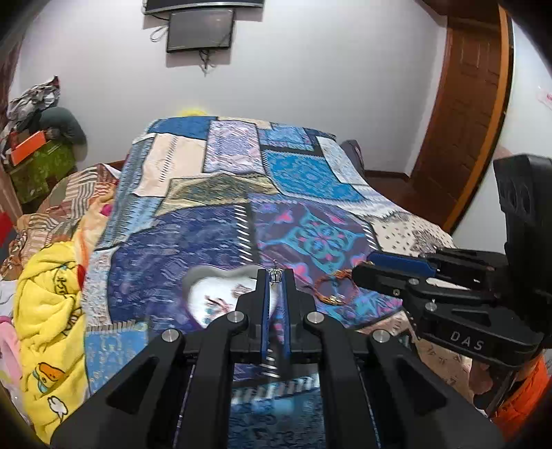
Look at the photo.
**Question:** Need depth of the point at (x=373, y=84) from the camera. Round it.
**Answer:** 1.31 meters

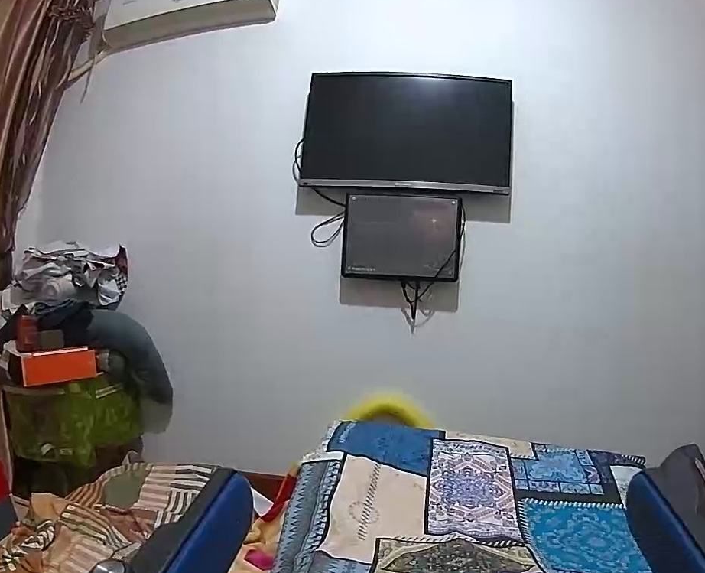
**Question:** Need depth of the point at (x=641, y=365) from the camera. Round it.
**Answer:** 1.53 meters

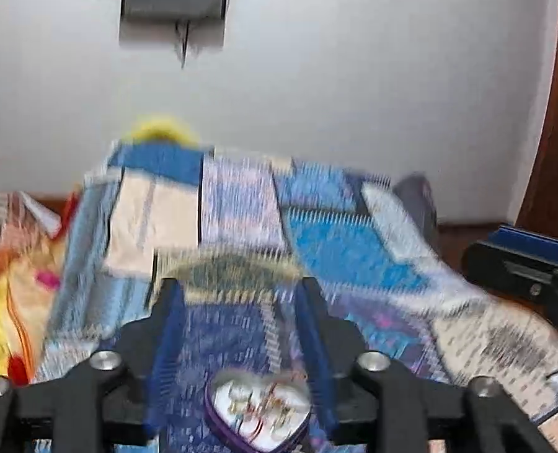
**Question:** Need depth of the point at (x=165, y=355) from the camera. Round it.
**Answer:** 0.09 meters

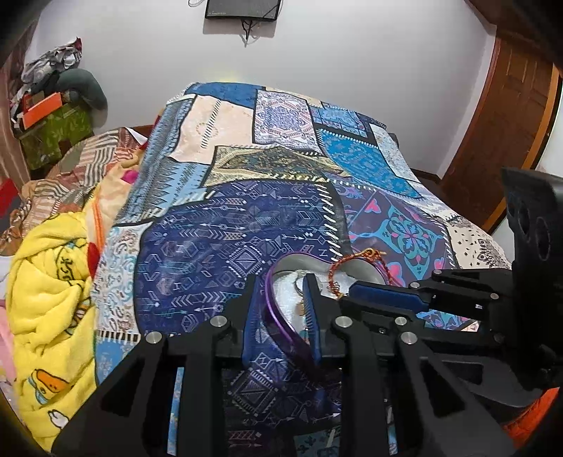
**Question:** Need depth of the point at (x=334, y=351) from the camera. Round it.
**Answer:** 0.07 meters

